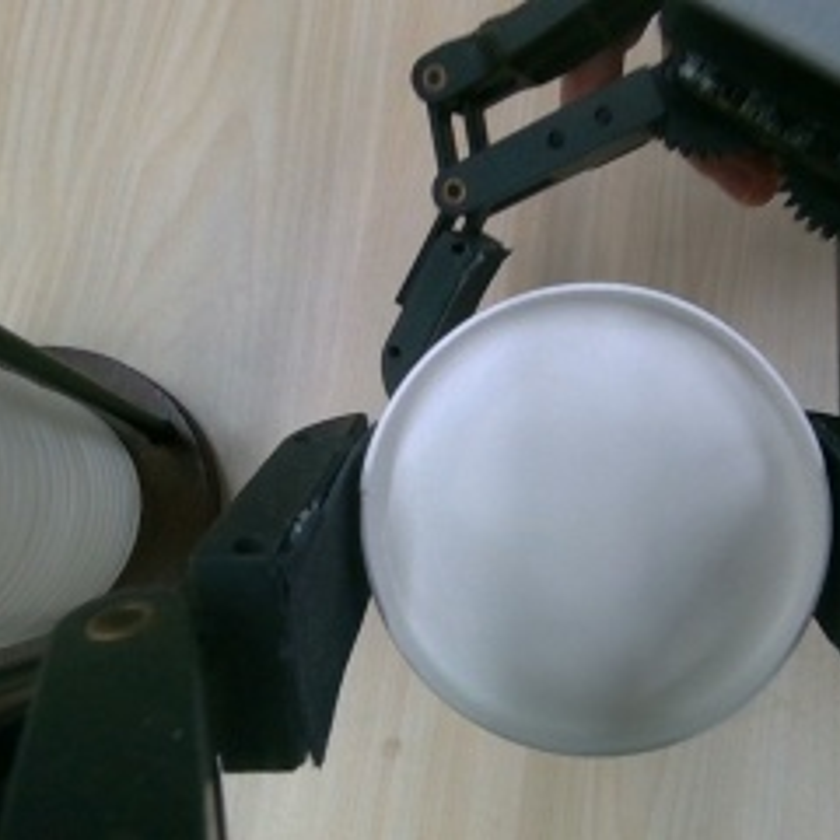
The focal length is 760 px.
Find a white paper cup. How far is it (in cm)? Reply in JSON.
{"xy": [596, 498], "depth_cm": 8.7}
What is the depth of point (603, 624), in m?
0.09
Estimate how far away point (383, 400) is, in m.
0.26
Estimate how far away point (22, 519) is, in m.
0.17
